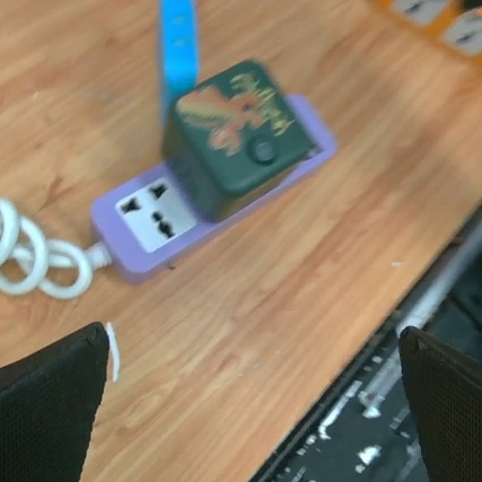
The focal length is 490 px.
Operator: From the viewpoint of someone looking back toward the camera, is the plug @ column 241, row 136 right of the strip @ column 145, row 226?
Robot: No.
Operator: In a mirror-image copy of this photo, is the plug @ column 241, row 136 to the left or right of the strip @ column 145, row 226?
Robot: Left.
